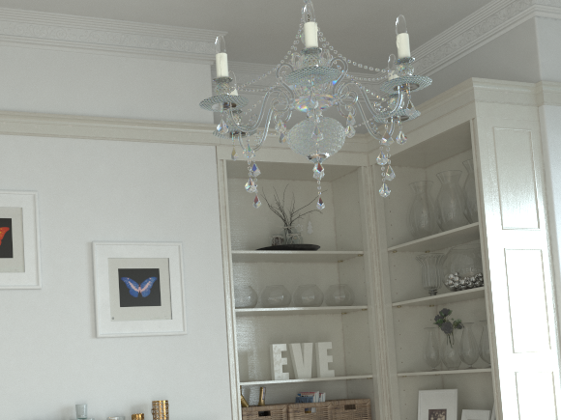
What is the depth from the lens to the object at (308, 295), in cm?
507.1
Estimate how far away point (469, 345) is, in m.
4.602
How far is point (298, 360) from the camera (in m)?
4.966
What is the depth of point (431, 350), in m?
4.896
